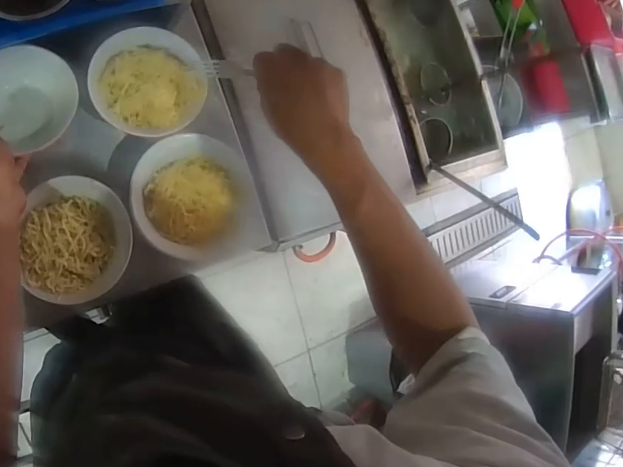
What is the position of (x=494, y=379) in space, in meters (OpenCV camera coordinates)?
(0.159, 0.114, 0.345)

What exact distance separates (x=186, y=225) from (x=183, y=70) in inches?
8.23

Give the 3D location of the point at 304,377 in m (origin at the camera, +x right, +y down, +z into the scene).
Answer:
(-0.014, 0.565, 1.761)

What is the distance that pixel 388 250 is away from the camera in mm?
411

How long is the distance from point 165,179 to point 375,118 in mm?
426

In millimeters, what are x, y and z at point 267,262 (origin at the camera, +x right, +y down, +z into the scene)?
(-164, 107, 1673)

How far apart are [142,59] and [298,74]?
237mm

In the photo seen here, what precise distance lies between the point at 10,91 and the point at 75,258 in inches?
9.40

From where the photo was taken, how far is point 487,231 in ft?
8.084

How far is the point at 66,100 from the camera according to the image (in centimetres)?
50.4

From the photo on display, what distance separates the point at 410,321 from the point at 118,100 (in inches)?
16.88

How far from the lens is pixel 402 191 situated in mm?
838

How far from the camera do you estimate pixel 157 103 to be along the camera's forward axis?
0.540 metres

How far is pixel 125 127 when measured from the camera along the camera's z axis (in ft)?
1.731

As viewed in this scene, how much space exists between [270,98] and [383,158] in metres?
0.444

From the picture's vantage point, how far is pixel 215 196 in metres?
0.586

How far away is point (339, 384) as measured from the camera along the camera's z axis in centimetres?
182.1

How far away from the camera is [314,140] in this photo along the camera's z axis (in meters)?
0.407
